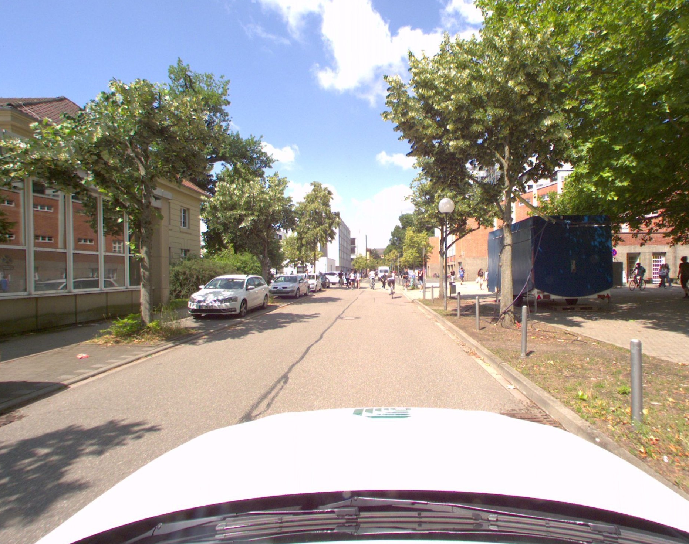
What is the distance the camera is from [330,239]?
32.7 m

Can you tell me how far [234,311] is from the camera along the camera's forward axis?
12420 millimetres

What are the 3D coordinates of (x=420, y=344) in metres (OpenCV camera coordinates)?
(1.63, 1.52, 7.50)

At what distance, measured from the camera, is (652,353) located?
16.8 feet

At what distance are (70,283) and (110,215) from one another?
4.81 m

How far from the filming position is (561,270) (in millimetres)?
10578

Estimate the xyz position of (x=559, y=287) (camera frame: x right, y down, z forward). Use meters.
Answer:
(6.70, 0.48, 10.57)

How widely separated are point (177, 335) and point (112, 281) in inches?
300

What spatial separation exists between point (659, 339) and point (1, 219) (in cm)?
2187

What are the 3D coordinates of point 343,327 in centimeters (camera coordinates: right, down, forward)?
(2, 154, 1017)

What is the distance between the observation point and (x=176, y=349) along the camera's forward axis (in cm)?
787

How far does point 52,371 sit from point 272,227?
1273 centimetres

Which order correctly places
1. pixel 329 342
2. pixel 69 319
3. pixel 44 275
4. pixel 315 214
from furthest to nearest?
pixel 315 214, pixel 44 275, pixel 69 319, pixel 329 342

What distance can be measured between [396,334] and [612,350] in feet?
14.9

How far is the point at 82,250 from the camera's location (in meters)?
14.2

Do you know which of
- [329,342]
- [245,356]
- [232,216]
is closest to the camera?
[245,356]

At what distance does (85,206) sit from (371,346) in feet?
46.1

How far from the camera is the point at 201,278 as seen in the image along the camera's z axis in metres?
20.0

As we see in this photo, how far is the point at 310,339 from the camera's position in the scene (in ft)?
27.7

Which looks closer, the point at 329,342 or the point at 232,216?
the point at 329,342

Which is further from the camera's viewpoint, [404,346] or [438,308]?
[438,308]

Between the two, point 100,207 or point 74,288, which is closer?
point 74,288

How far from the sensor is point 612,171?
27.8ft
